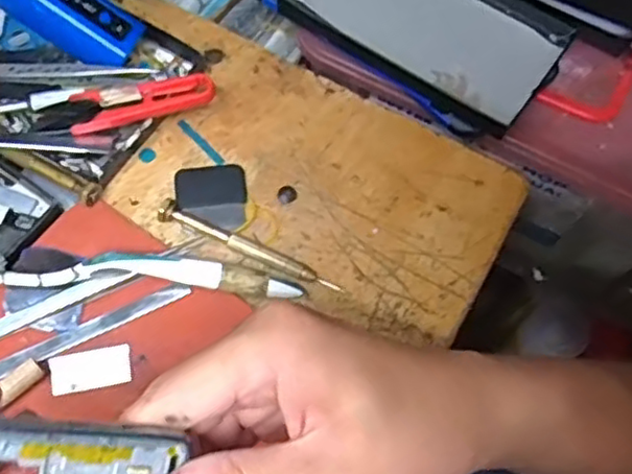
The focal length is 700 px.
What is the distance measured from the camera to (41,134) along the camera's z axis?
1.247ft

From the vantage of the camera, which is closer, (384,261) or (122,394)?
(122,394)

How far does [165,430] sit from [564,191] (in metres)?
0.334

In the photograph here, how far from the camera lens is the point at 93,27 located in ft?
1.247

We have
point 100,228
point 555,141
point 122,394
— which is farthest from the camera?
point 555,141

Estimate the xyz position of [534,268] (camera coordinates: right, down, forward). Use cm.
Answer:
(17.6, 2.6, 57.1)

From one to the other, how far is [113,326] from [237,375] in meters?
0.143

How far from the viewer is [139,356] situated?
34.3 centimetres

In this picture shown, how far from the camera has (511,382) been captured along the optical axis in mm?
250

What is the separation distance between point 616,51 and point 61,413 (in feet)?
1.313

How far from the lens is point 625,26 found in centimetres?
44.9

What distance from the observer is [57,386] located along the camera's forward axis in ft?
1.093

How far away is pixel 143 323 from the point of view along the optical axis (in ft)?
1.145

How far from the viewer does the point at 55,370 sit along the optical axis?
33.8cm

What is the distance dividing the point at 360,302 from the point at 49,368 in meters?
0.161

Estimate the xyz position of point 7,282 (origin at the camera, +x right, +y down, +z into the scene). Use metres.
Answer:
(-0.154, 0.023, 0.341)

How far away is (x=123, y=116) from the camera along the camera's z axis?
0.382 metres

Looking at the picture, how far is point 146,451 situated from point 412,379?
3.62 inches

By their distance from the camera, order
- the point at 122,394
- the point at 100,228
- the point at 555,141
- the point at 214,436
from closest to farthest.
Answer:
1. the point at 214,436
2. the point at 122,394
3. the point at 100,228
4. the point at 555,141

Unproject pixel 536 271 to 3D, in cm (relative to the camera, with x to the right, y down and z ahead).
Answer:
(17.7, 2.8, 56.9)

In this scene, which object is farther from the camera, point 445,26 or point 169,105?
point 445,26

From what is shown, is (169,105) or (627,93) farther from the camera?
(627,93)

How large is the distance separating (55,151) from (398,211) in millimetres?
193
